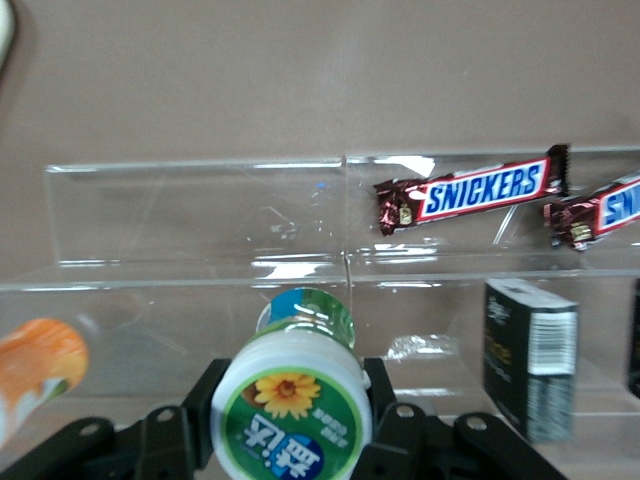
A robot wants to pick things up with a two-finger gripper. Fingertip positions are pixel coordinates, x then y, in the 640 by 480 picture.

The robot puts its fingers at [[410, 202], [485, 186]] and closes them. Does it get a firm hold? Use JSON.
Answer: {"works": false, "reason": "too_narrow"}

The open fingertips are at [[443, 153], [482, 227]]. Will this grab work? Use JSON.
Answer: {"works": true}

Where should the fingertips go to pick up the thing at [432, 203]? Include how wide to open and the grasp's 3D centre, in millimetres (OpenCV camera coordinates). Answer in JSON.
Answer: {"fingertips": [[455, 158], [467, 225]], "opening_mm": 54, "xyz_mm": [107, -38, 302]}

